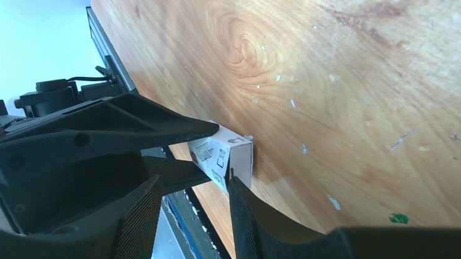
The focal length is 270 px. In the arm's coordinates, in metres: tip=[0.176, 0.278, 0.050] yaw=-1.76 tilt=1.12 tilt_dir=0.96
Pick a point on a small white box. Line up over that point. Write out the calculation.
Small white box: pixel (221, 152)
Going straight down, the gripper lands at: (221, 173)
Error right in the image ≈ -0.003 m
Error up in the image ≈ 0.012 m
Image right, in the arm's axes = (cos(yaw), sin(yaw)) = (cos(-1.76), sin(-1.76)) = (-0.188, -0.982)
Image up, in the arm's axes = (-sin(yaw), cos(yaw)) = (0.982, -0.188)
Move = error right × image right + error up × image up = -0.003 × (-0.188, -0.982) + 0.012 × (0.982, -0.188) = (0.012, 0.001) m
Goal = tip + move = (0.176, 0.278) + (0.012, 0.001) = (0.188, 0.279) m
Length of the move = √(0.012² + 0.001²) = 0.012 m
Lined up before moving (within 0.02 m)? 0.012 < 0.02, so yes
